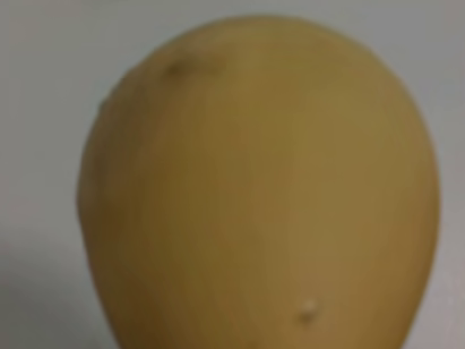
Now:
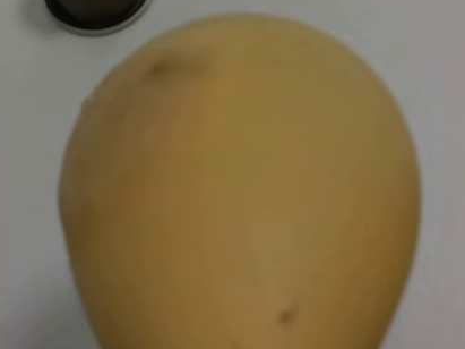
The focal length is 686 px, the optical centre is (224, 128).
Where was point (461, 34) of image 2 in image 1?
[425, 56]
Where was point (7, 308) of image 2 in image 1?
out of view
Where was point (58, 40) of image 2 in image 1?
out of view
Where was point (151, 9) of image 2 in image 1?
out of view
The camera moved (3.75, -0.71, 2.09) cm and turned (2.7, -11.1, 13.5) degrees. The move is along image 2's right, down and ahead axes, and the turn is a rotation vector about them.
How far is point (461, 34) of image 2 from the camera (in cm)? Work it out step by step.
Same point in image 1: (425, 56)
Lens distortion: small
With the camera's turn undone = (425, 56) rotated by (-2.7, 11.1, -13.5) degrees = (556, 20)
Shift in x = 556 - 461 = 95 px
Pixels from centre = 556 - 224 = 332 px
Depth = (focal length × move right - pixels from centre × move ahead) / shift = (686 × 3.75 - 332 × 2.09) / 95 = (2572.5 - 693.88) / 95 = 1878.62 / 95 = 19.8 cm
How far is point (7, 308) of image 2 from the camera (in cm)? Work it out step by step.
Same point in image 1: out of view, so can't triangulate
Estimated depth ≈ 17.9 cm
